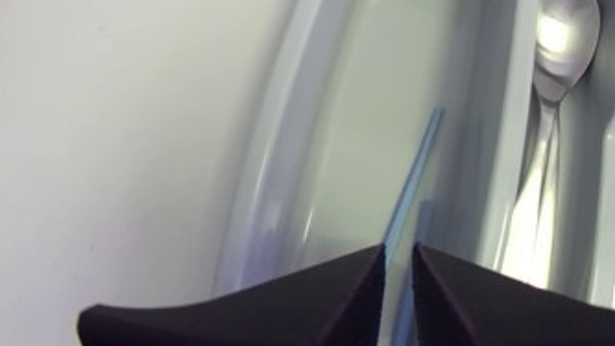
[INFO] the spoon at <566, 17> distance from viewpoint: 17.0 centimeters
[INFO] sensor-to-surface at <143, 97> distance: 21.1 centimeters
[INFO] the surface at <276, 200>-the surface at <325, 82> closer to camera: the surface at <276, 200>
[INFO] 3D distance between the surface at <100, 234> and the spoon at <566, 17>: 26.1 centimeters
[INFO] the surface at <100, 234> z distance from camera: 19.8 centimeters
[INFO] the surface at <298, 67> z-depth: 14.6 centimeters
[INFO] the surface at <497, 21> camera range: 16.5 centimeters
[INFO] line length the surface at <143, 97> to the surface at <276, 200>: 10.5 centimeters
